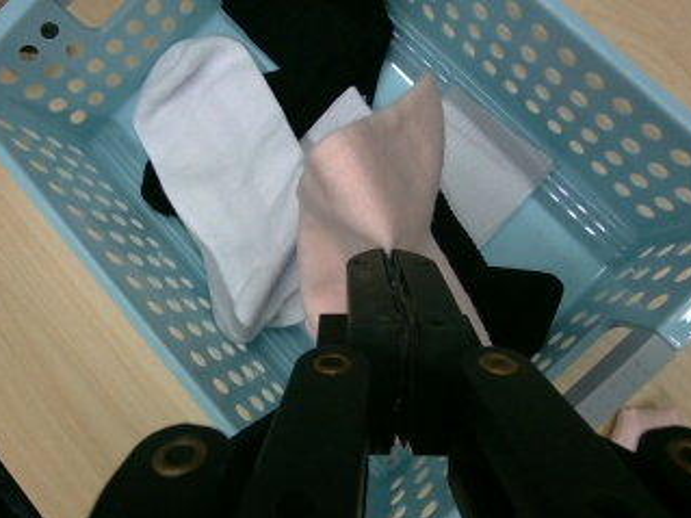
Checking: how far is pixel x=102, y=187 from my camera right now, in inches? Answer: 10.3 inches
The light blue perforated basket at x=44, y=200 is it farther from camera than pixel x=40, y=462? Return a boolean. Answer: False
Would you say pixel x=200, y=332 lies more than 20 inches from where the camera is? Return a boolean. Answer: False
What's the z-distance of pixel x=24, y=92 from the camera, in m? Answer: 0.239 meters
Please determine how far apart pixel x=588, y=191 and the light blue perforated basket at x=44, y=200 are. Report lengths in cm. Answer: 26.3 centimeters
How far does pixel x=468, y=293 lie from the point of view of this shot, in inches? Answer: 9.6 inches
